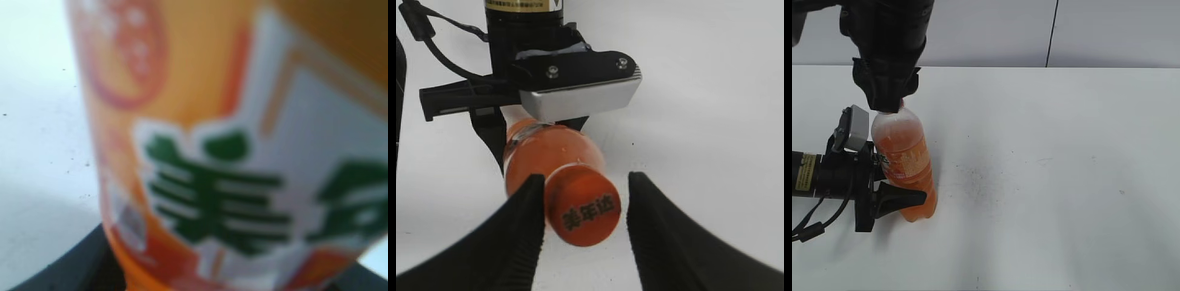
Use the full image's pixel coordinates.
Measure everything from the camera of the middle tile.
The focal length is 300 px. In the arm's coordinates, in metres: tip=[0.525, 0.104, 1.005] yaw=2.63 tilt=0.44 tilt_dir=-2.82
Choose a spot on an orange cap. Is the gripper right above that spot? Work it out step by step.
Orange cap: pixel (584, 211)
Going straight down, the gripper lands at: (588, 196)
Gap right in the image ≈ -0.003 m
Gap up in the image ≈ -0.004 m
Image right, in the arm's axes = (cos(yaw), sin(yaw)) = (cos(2.63), sin(2.63)) = (-0.872, 0.490)
Image up, in the arm's axes = (-sin(yaw), cos(yaw)) = (-0.490, -0.872)
Move = gap right × image right + gap up × image up = -0.003 × (-0.872, 0.490) + (-0.004) × (-0.490, -0.872) = (0.005, 0.002) m
Target = tip + move = (0.525, 0.104) + (0.005, 0.002) = (0.530, 0.106) m
Distance to move = √(0.005² + 0.002²) = 0.005 m
Lined up (within 0.02 m)? 0.005 < 0.02, so yes
